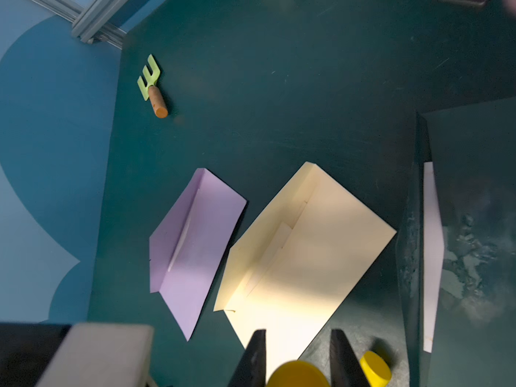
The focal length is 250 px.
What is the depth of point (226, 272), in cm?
28.3
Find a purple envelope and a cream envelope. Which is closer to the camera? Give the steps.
Purple envelope: pixel (193, 247), depth ≈ 38.9 cm
Cream envelope: pixel (304, 260), depth ≈ 27.6 cm
Depths: 27.6 < 38.9
Closer to the camera: cream envelope
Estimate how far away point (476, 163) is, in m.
0.20
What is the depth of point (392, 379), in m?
0.22
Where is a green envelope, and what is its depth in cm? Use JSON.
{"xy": [511, 247], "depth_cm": 18.3}
